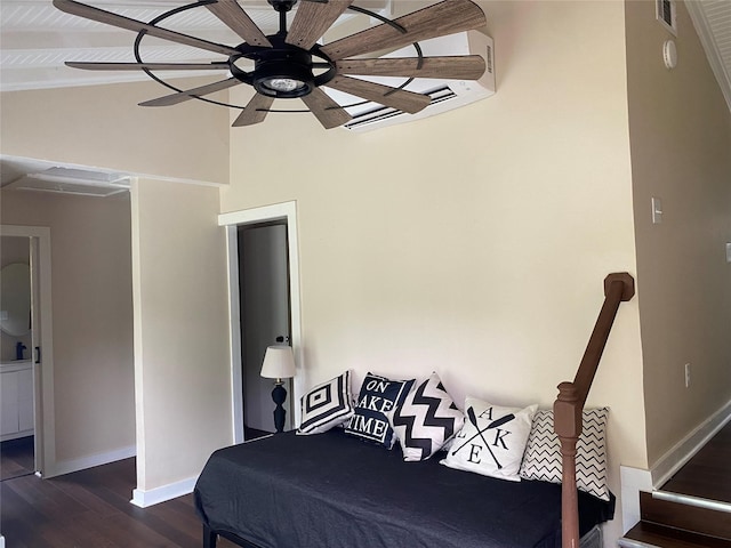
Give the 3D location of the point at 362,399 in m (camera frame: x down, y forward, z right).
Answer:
(0.75, 3.27, -0.02)

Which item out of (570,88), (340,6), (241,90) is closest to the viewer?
(340,6)

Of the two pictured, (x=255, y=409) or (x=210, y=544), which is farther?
(x=255, y=409)

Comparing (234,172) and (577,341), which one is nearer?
(577,341)

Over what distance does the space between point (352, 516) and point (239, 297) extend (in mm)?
2637

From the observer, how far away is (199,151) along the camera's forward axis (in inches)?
171

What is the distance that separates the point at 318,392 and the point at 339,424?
0.86 ft

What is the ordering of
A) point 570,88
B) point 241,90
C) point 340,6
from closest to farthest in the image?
point 340,6, point 570,88, point 241,90

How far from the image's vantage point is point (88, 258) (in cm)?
507

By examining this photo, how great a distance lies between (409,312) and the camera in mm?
3316

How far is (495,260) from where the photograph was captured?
115 inches

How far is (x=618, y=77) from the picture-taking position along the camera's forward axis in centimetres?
246

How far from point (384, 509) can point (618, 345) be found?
1.28 metres

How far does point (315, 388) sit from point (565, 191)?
1.97 meters

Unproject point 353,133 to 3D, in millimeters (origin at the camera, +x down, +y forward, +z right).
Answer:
(-919, 3555, -78)

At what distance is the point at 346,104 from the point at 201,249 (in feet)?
6.59

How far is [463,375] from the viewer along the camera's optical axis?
306 cm

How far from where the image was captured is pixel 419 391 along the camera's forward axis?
3025 millimetres

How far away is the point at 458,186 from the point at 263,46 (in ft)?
5.52

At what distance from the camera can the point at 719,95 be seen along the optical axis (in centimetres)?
385

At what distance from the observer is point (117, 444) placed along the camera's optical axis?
514 centimetres

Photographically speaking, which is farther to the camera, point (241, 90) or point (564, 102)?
point (241, 90)

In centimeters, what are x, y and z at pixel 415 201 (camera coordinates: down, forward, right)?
(-43, 327, 30)
